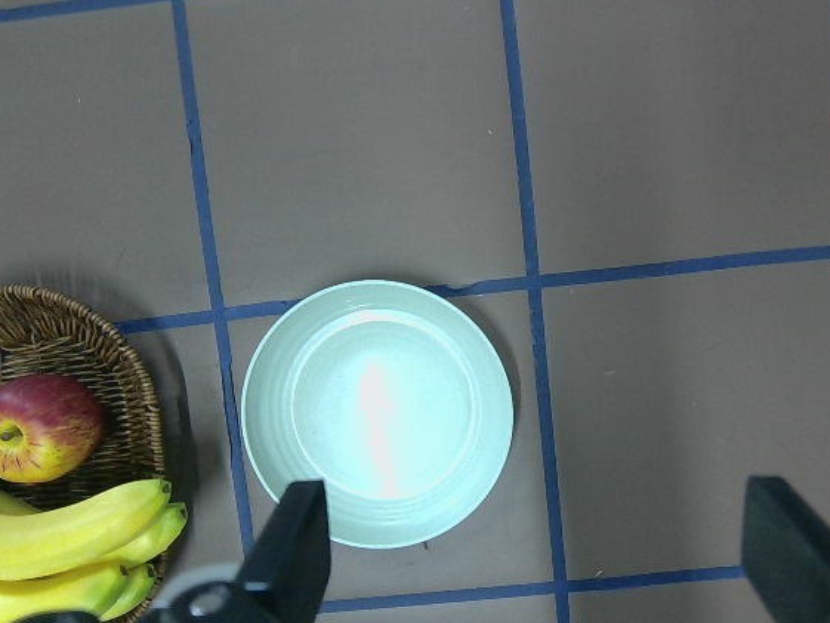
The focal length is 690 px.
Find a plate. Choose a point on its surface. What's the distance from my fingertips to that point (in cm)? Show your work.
Where the fingertips would meet: at (535, 492), depth ≈ 15.9 cm
Plate: at (376, 386), depth ≈ 51.7 cm
Forward = object depth − fingertip depth = 51.7 − 15.9 = 35.8 cm
Right of the fingertips ≈ -9.3 cm
Down from the fingertips ≈ 0.8 cm
Distance = √(forward² + right² + down²) = √(35.8² + (-9.3)² + 0.8²) = 37.0 cm
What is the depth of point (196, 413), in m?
0.528
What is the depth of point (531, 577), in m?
0.534
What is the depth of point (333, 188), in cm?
51.0
